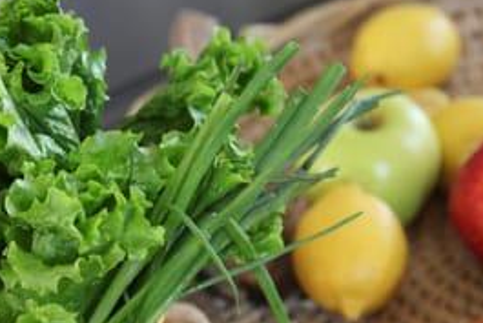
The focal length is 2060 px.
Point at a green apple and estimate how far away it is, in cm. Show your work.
Location: (387, 154)
Endpoints: (327, 146), (440, 163)
Size in the image = √((440 − 327)² + (163 − 146)²) = 114 px
True size ≈ 6.9 cm
Depth = focal length × true size ÷ size in the image = 2060 × 6.9 ÷ 114 = 124.7 cm
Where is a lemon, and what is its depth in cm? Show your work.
Location: (350, 252)
Endpoints: (349, 183), (350, 320)
Size in the image = √((350 − 349)² + (320 − 183)²) = 137 px
True size ≈ 7.7 cm
Depth = focal length × true size ÷ size in the image = 2060 × 7.7 ÷ 137 = 115.8 cm
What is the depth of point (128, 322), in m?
0.92
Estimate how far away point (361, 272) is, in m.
1.15
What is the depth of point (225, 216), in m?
0.92
